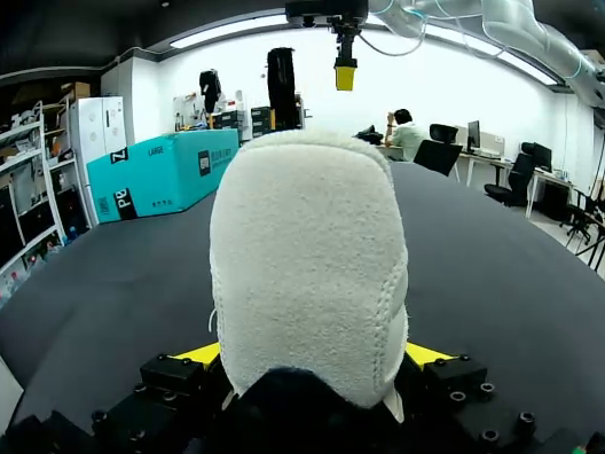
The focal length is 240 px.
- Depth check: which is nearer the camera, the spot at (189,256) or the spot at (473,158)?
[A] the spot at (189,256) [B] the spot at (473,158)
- A
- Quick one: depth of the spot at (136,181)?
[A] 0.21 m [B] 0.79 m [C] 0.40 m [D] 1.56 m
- C
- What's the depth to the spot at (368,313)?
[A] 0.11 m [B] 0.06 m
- B
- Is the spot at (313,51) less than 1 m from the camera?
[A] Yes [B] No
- B
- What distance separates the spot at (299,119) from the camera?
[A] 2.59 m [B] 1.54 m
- A
